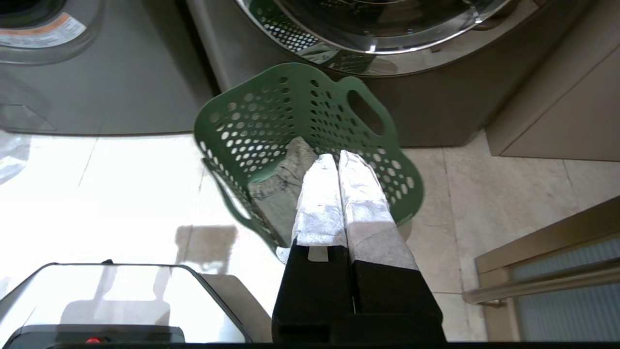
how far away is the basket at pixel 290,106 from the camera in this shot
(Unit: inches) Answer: about 28.1 in
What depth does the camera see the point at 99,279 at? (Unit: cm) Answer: about 51.1 cm
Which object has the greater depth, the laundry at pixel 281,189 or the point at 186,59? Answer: the laundry at pixel 281,189
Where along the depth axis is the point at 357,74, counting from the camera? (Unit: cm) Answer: about 61.8 cm
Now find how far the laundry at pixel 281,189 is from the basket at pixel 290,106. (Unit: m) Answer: about 0.211 m
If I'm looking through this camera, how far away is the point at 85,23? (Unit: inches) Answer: about 23.5 in
